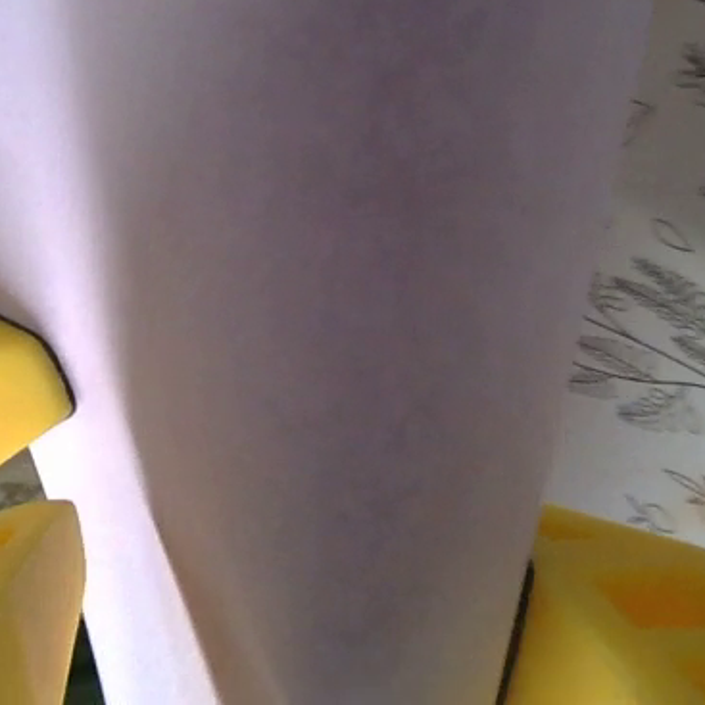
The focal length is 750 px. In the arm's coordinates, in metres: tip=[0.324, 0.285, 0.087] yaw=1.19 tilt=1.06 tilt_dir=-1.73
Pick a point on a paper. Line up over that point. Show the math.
Paper: pixel (285, 52)
Where the gripper would land: (661, 319)
Error right in the image: about -0.004 m
Error up in the image: about 0.060 m
Image right, in the arm's axes = (cos(yaw), sin(yaw)) = (cos(1.19), sin(1.19)) = (0.372, 0.928)
Image up, in the arm's axes = (-sin(yaw), cos(yaw)) = (-0.928, 0.372)
Move = error right * image right + error up * image up = -0.004 * (0.372, 0.928) + 0.060 * (-0.928, 0.372) = (-0.057, 0.019) m
Target = tip + move = (0.324, 0.285) + (-0.057, 0.019) = (0.267, 0.304) m
Distance to move = sqrt((-0.057)^2 + 0.019^2) = 0.060 m
Lined up before moving (within 0.02 m)? 0.060 >= 0.02, so no
